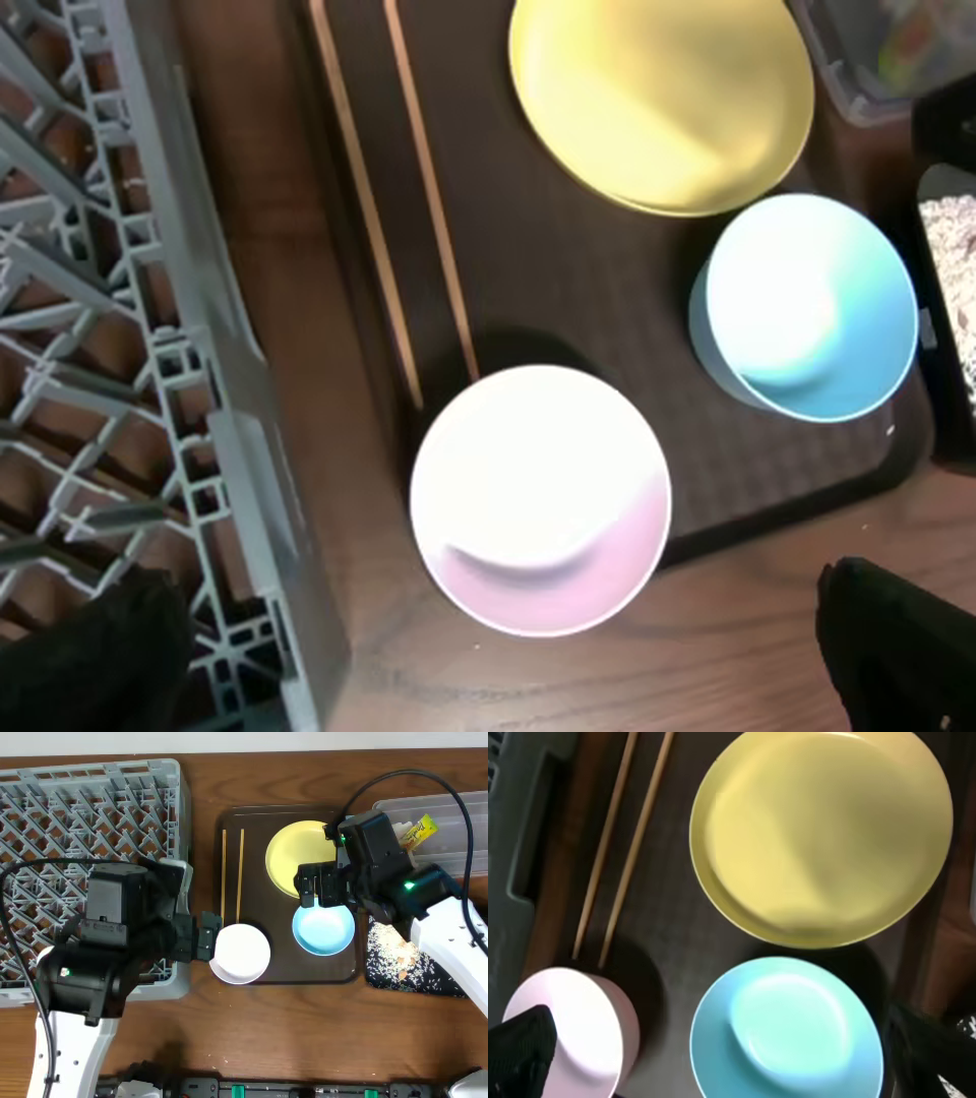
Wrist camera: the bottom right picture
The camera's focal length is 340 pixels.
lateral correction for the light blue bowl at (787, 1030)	right
